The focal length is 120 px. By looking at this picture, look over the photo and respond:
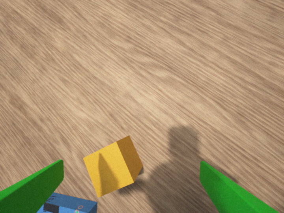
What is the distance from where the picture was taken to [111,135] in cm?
19.2

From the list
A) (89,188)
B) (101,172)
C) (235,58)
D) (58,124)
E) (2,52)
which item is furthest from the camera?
(2,52)

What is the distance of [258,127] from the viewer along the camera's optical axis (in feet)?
0.497

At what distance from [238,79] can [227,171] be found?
0.382ft

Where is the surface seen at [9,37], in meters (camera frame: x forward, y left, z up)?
(0.255, 0.269, 0.141)

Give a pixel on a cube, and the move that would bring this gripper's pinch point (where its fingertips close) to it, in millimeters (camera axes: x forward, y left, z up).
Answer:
[113,166], offset (44, 24, -19)

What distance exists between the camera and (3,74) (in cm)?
25.1

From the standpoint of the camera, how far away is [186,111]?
0.561ft

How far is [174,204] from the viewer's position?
166 mm

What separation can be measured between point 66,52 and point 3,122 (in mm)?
185

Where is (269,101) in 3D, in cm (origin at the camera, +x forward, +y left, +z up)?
(15.1, -15.4, 0.6)

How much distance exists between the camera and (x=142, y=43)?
0.192m

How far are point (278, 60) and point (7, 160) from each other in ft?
1.487

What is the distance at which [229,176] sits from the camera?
0.154 metres

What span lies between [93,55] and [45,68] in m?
0.099

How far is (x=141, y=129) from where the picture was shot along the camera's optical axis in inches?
7.19

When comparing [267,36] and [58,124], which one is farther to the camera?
[58,124]

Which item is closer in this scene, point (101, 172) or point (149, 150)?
point (101, 172)
